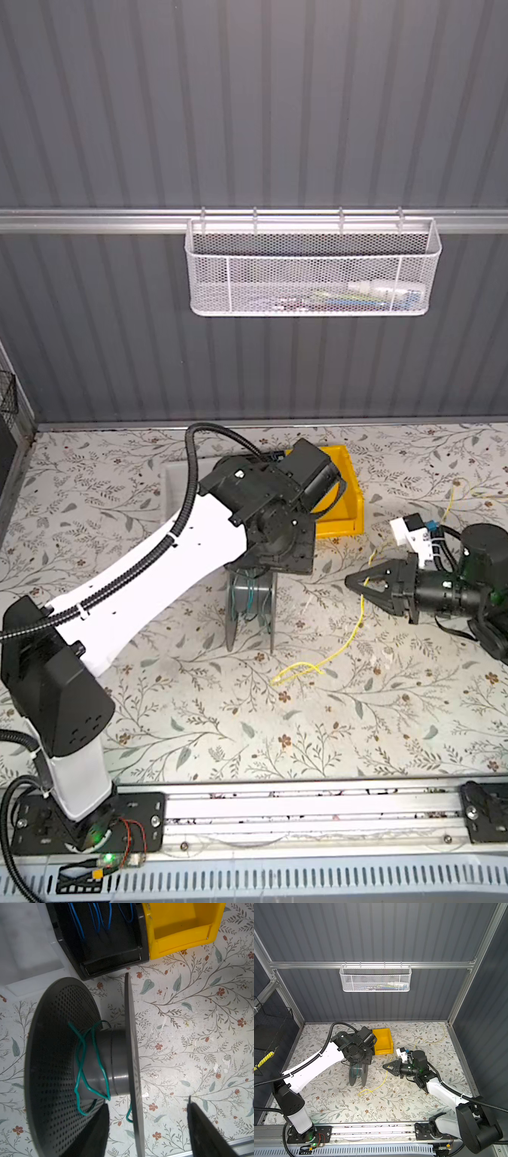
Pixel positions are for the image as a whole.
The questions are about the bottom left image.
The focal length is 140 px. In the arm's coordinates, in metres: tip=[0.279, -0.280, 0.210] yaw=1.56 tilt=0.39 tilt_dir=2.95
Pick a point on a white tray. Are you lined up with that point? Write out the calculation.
White tray: at (10, 947)
Going straight down, the gripper lands at: (139, 1048)
Gap right in the picture ≈ -0.227 m
Gap up in the picture ≈ 0.175 m
Picture right, in the arm's axes = (cos(yaw), sin(yaw)) = (cos(1.56), sin(1.56)) = (0.011, 1.000)
Picture up, in the arm's axes = (-sin(yaw), cos(yaw)) = (-1.000, 0.011)
Move = gap right × picture right + gap up × picture up = -0.227 × (0.011, 1.000) + 0.175 × (-1.000, 0.011) = (-0.177, -0.225) m
New position = tip + move = (0.279, -0.280) + (-0.177, -0.225) = (0.102, -0.505) m
Length of the move = √((-0.177)² + (-0.225)²) = 0.286 m
Lined up (within 0.02 m)? 0.286 ≥ 0.02, so no
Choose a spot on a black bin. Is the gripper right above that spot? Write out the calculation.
Black bin: at (103, 936)
Going straight down, the gripper lands at: (139, 1048)
Gap right in the picture ≈ -0.066 m
Gap up in the picture ≈ 0.197 m
Picture right, in the arm's axes = (cos(yaw), sin(yaw)) = (cos(1.56), sin(1.56)) = (0.011, 1.000)
Picture up, in the arm's axes = (-sin(yaw), cos(yaw)) = (-1.000, 0.011)
Move = gap right × picture right + gap up × picture up = -0.066 × (0.011, 1.000) + 0.197 × (-1.000, 0.011) = (-0.198, -0.064) m
New position = tip + move = (0.279, -0.280) + (-0.198, -0.064) = (0.081, -0.344) m
Length of the move = √((-0.198)² + (-0.064)²) = 0.208 m
Lined up (within 0.02 m)? 0.208 ≥ 0.02, so no
